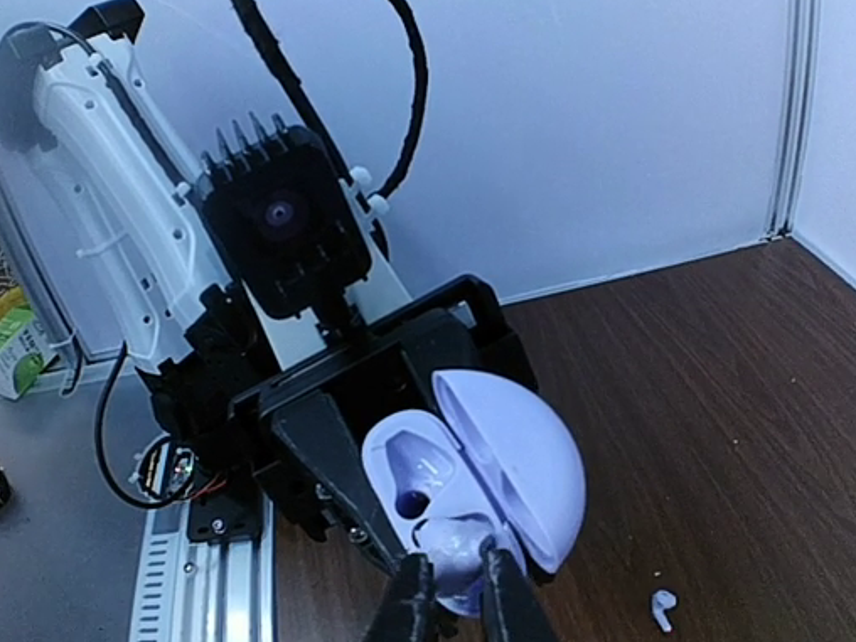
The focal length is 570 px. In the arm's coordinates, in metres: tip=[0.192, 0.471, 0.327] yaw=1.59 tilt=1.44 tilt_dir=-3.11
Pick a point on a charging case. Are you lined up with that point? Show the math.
Charging case: pixel (499, 472)
Spot straight below the gripper: (466, 606)
Error right in the picture ≈ 0.008 m
Error up in the picture ≈ 0.020 m
Picture right, in the arm's axes = (cos(yaw), sin(yaw)) = (cos(1.59), sin(1.59)) = (-0.019, 1.000)
Picture up, in the arm's axes = (-sin(yaw), cos(yaw)) = (-1.000, -0.019)
Move = error right × picture right + error up × picture up = 0.008 × (-0.019, 1.000) + 0.020 × (-1.000, -0.019) = (-0.020, 0.008) m
New position = tip + move = (0.192, 0.471) + (-0.020, 0.008) = (0.172, 0.479) m
Length of the move = √((-0.020)² + 0.008²) = 0.022 m
Lined up (within 0.02 m)? 0.022 ≥ 0.02, so no
